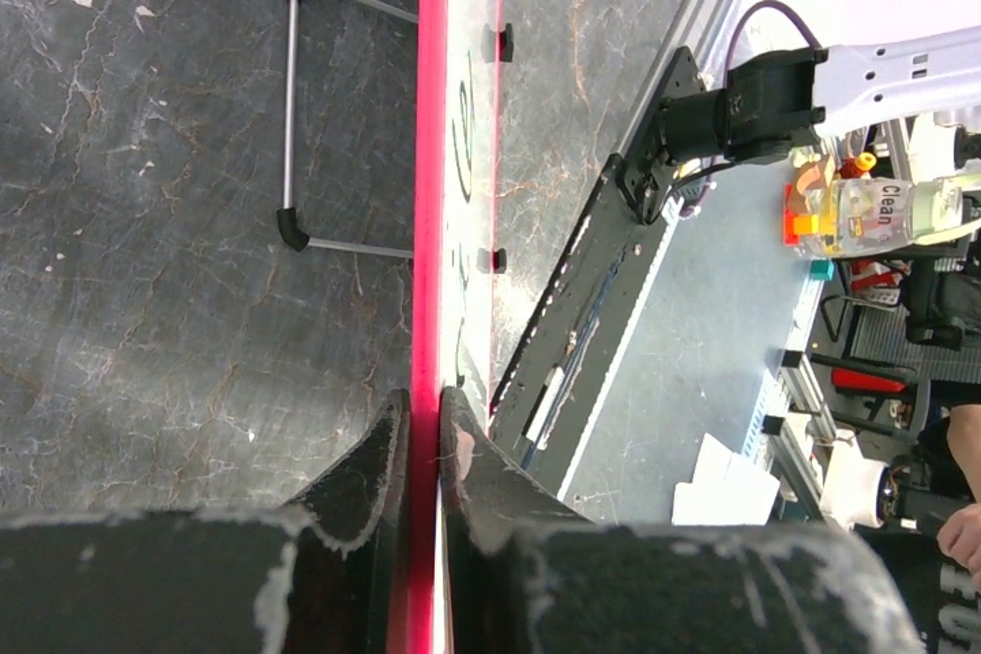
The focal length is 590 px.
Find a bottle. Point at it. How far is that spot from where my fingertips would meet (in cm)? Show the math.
Where the fingertips would meet: pixel (425, 403), depth ≈ 14.9 cm
Bottle: pixel (879, 214), depth ≈ 83.7 cm
Ahead = object depth - fingertip depth = 83.7 - 14.9 = 68.8 cm
Right of the fingertips ≈ 64.4 cm
Down from the fingertips ≈ -18.4 cm
Straight-line distance = √(ahead² + right² + down²) = √(68.8² + 64.4² + (-18.4)²) = 96.0 cm
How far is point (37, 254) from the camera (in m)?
0.258
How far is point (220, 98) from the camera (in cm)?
30.7
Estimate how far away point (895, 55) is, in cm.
43.6
